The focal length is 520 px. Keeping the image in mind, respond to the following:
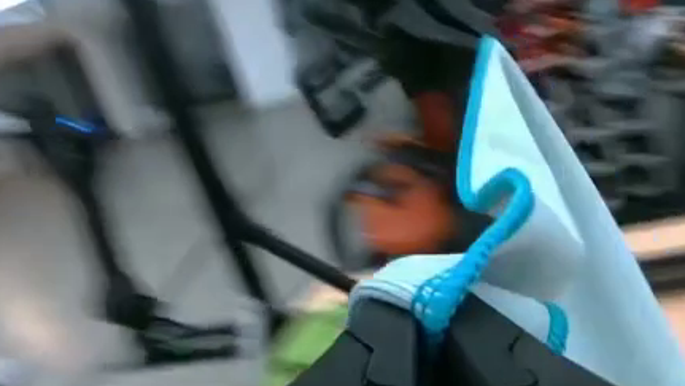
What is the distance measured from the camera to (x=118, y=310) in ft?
2.886

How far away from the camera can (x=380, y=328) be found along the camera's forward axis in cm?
7.5

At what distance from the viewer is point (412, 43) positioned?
31.2 cm

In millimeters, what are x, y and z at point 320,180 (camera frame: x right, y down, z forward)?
(-157, -90, 3732)

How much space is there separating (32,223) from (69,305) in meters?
1.293

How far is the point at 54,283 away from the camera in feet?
11.067

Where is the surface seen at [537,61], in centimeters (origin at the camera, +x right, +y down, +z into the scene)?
(82.9, -55.9, 215.6)

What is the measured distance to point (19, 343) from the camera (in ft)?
9.339

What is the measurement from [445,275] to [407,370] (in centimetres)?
2.9

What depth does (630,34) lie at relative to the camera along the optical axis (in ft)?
6.598

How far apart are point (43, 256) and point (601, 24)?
145.23 inches

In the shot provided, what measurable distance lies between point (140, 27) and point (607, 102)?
2.014 meters

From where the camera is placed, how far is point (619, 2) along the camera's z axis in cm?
201.3

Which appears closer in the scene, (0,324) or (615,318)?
(615,318)

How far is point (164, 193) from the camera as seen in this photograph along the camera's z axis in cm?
436.9

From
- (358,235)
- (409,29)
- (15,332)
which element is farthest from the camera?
(15,332)

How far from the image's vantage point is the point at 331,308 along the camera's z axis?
29.46 inches

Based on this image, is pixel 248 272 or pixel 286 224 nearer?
pixel 248 272

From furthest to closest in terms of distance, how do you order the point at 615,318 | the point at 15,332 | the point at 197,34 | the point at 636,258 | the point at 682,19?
the point at 197,34 → the point at 15,332 → the point at 682,19 → the point at 636,258 → the point at 615,318

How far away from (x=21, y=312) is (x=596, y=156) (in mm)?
3302

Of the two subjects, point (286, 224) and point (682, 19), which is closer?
point (682, 19)

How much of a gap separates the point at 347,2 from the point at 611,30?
205.8cm

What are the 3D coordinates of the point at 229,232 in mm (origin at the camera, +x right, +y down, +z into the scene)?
(-164, 58, 761)
